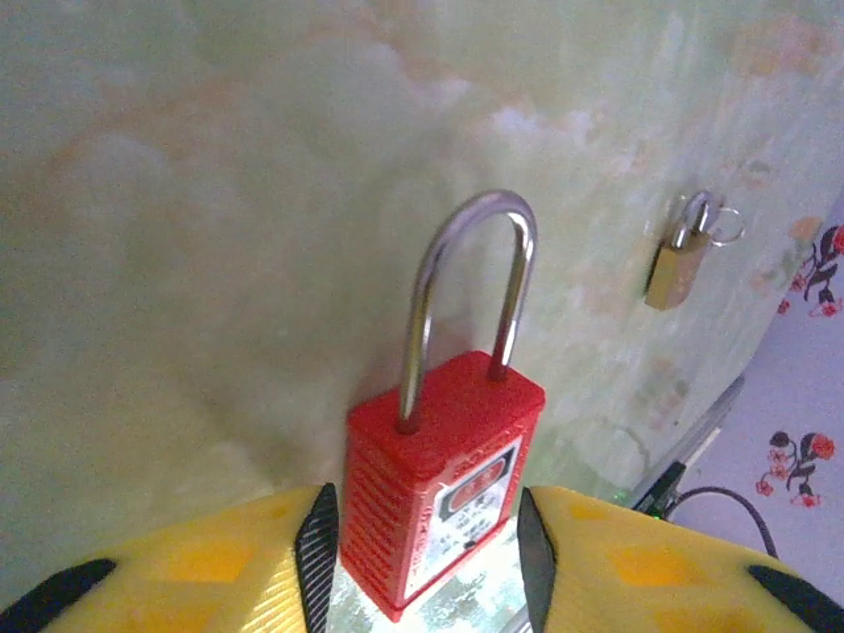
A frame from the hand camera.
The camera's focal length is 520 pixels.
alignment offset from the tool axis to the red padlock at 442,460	right by 0.2 cm and up by 0.7 cm
